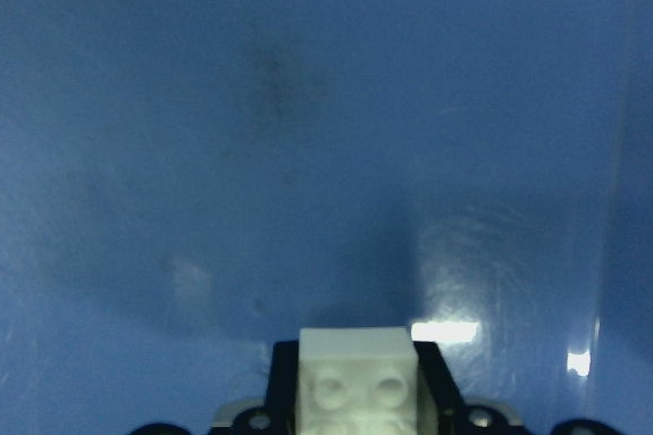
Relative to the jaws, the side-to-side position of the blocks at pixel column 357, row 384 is 0.002 m to the left.
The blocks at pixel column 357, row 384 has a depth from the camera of 0.146 m.
